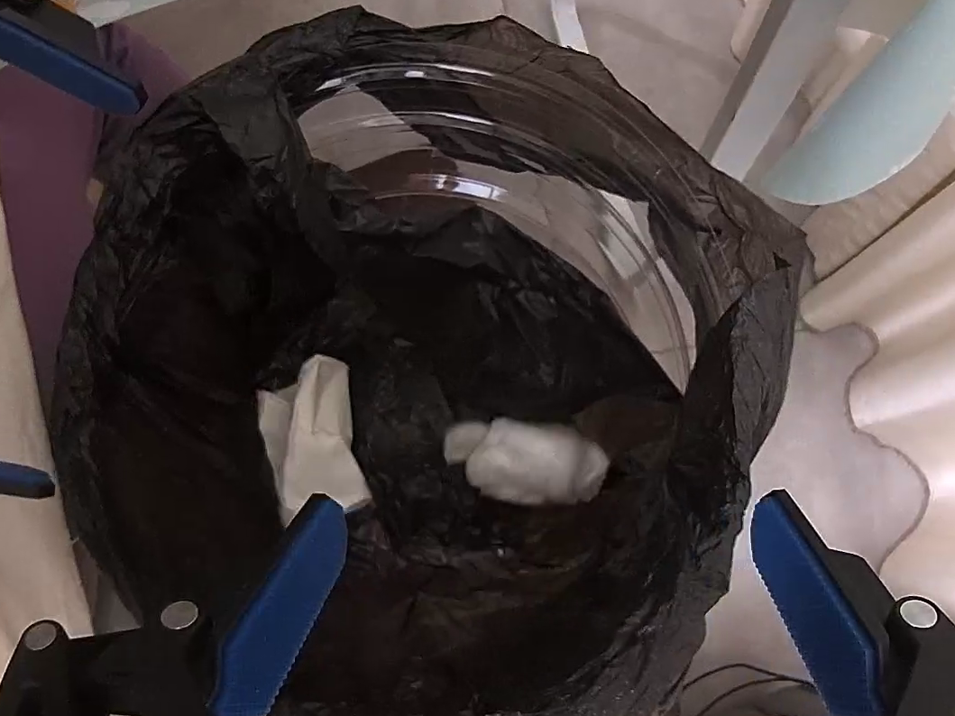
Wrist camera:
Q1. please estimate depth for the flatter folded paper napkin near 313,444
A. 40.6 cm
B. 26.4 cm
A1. B

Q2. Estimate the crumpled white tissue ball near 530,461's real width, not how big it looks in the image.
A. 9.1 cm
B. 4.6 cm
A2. B

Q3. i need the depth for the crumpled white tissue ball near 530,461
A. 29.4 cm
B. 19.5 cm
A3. A

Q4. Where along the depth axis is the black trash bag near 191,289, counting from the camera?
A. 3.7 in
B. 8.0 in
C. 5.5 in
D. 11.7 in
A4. B

